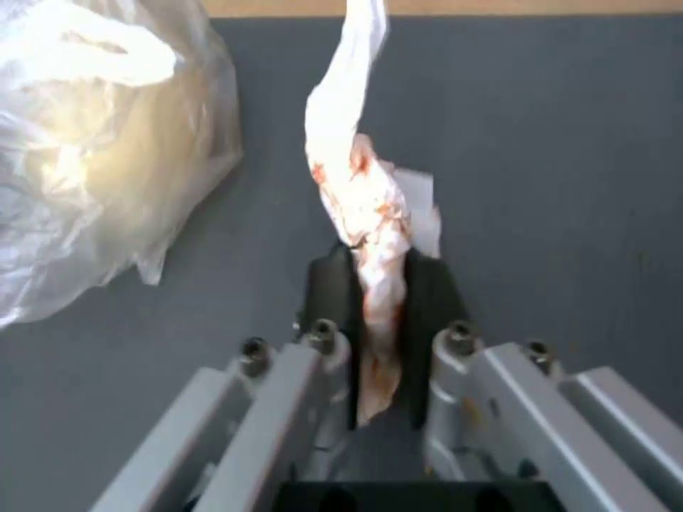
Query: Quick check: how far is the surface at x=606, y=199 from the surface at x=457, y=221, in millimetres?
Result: ~59 mm
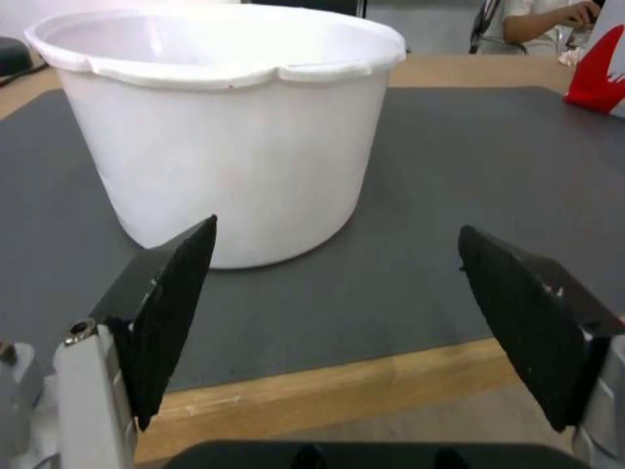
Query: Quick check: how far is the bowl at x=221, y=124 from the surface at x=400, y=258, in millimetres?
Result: ~133 mm
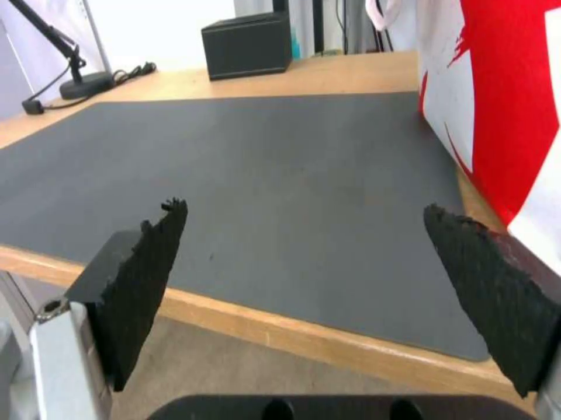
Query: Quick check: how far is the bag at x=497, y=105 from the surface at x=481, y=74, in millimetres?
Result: ~19 mm
